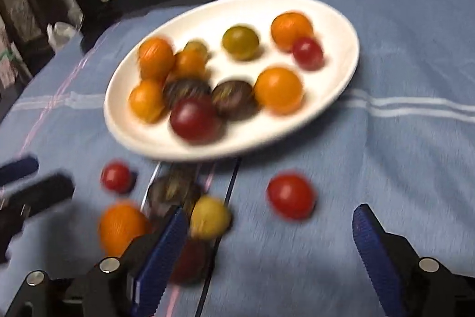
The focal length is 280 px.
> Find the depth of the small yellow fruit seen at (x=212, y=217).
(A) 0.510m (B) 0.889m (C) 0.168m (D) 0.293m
C
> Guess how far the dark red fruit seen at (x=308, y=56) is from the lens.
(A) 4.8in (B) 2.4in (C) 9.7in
C
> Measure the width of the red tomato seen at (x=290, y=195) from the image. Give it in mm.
31mm
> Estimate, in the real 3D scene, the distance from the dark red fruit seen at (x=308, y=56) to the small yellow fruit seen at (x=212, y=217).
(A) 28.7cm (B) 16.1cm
B
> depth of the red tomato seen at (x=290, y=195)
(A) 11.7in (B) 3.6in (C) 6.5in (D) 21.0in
C
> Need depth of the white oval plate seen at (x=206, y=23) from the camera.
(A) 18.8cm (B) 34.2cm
B
